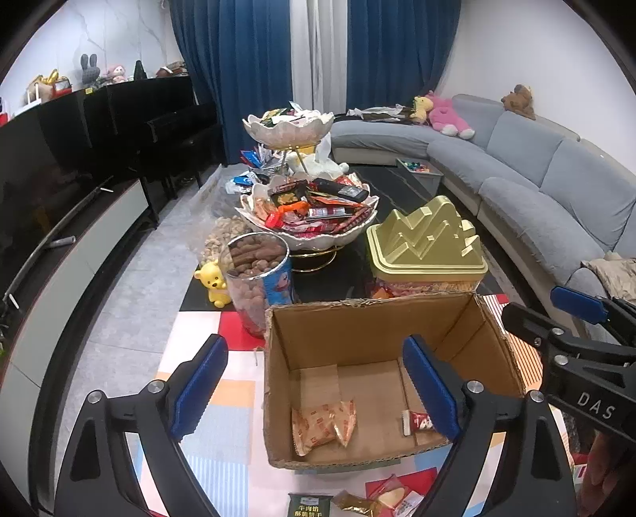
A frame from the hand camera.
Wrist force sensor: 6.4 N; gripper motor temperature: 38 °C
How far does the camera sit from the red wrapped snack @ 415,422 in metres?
0.244
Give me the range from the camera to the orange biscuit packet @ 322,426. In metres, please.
0.234
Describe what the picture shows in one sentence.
A robot gripper with blue-padded jaws reaches over a living room table holding an open box and containers of wrapped snacks, with a grey sofa and blue curtains behind.
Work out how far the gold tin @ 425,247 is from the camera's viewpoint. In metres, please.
0.329
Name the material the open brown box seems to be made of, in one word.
Cardboard
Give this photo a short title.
Sorting snacks in a living room
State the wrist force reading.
6.4 N
